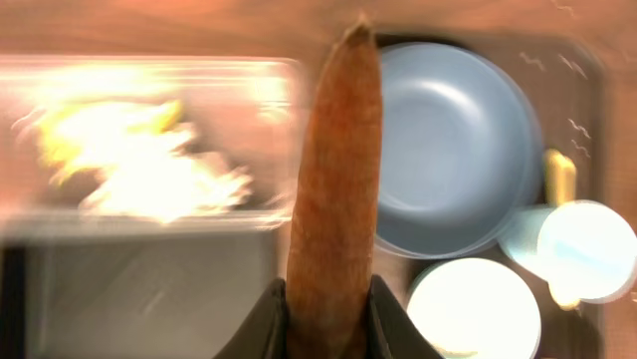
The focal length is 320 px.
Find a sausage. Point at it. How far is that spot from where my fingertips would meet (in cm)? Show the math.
Where the fingertips would meet: at (317, 294), depth ≈ 9.5 cm
Sausage: at (336, 194), depth ≈ 8.4 cm
Ahead = object depth − fingertip depth = 8.4 − 9.5 = -1.1 cm
Right of the fingertips ≈ 0.5 cm
Down from the fingertips ≈ -3.0 cm
Straight-line distance = √(ahead² + right² + down²) = √((-1.1)² + 0.5² + (-3.0)²) = 3.2 cm
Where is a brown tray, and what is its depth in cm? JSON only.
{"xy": [553, 70], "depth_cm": 36.3}
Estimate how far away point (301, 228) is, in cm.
8.8
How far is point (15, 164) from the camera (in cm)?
35.1
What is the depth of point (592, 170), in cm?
35.6
